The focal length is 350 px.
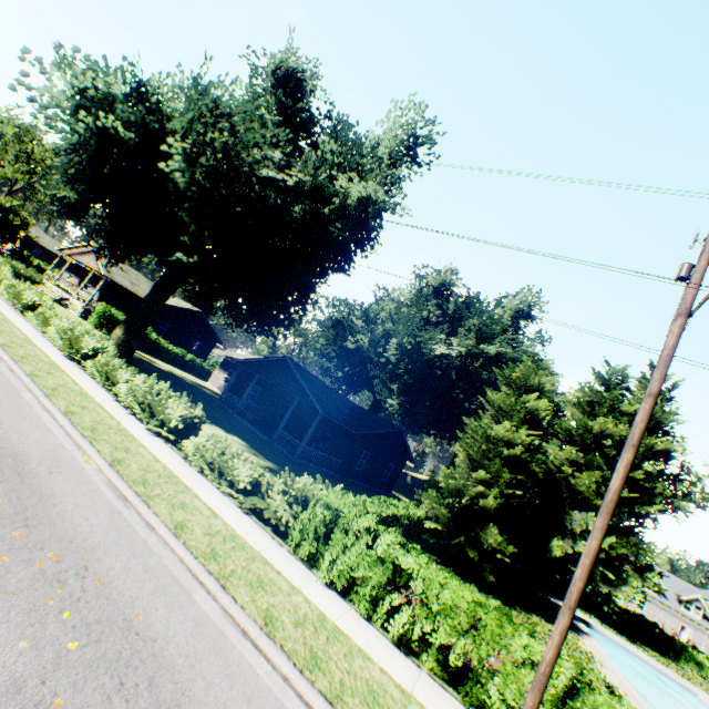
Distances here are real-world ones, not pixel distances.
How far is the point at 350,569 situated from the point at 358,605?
2.83ft

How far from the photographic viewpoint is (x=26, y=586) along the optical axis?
425cm

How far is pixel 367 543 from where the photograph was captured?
366 inches

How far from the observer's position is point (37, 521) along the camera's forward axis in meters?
5.38

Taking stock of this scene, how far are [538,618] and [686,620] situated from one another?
169 feet

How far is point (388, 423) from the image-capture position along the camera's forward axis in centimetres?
3098

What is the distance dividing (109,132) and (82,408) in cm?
1434

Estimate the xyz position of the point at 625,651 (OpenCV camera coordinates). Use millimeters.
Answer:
(19830, 21776, 25953)

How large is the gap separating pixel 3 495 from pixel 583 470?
41764mm

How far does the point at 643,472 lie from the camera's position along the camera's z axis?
3525cm

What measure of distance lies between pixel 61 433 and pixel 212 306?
165 feet

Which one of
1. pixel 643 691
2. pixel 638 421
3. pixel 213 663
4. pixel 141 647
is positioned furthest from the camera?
pixel 643 691

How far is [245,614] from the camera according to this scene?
5809 millimetres

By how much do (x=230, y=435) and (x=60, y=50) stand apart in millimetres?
22939

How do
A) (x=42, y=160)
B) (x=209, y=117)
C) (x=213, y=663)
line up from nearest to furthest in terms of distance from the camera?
(x=213, y=663)
(x=209, y=117)
(x=42, y=160)

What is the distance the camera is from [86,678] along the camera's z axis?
3658mm

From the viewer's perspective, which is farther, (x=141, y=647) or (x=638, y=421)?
(x=638, y=421)

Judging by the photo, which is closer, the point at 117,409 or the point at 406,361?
the point at 117,409

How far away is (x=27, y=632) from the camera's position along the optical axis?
148 inches

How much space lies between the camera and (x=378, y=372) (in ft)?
130

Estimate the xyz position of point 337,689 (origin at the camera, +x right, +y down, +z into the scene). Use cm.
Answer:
(-26, 504, 533)

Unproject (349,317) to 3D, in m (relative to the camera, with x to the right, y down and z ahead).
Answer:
(-0.55, -4.12, 39.31)

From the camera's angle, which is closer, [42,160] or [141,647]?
[141,647]
